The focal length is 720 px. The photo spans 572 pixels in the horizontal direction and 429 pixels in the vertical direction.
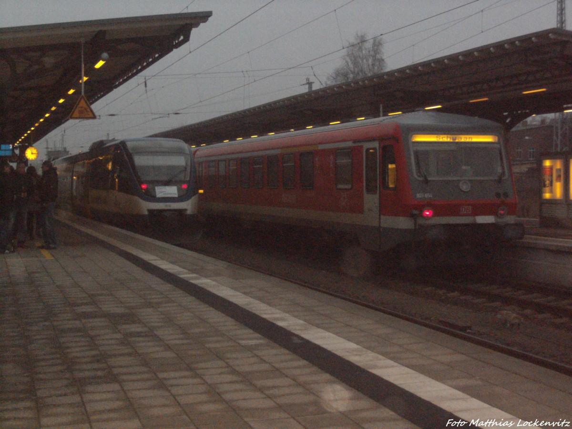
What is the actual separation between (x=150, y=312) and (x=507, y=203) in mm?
7205

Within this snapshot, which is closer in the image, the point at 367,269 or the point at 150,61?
the point at 367,269

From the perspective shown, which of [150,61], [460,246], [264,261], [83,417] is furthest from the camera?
[150,61]

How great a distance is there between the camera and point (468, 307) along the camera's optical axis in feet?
34.0

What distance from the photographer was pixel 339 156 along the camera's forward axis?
1371cm

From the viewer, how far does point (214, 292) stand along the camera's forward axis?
9.08m

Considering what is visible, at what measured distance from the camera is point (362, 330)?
6.95 metres

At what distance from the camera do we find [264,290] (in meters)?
9.42

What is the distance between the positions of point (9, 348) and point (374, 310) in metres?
3.90

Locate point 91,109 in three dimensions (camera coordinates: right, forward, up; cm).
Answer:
(-436, 1602, 234)

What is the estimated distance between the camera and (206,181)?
2261 centimetres

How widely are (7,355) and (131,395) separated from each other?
1.71m

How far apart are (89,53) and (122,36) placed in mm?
1212

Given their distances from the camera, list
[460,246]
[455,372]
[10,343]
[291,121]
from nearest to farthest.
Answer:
[455,372]
[10,343]
[460,246]
[291,121]

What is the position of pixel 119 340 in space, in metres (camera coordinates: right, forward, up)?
(-1.54, 6.61, -1.16)

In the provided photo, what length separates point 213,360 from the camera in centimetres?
584

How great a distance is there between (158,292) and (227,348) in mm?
3177

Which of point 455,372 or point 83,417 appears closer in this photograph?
point 83,417

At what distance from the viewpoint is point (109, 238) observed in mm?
17000

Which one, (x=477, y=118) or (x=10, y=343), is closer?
(x=10, y=343)

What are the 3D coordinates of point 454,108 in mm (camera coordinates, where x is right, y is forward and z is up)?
(5505, 23438, 3459)

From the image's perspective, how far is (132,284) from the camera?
388 inches

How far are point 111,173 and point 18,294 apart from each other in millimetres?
12265
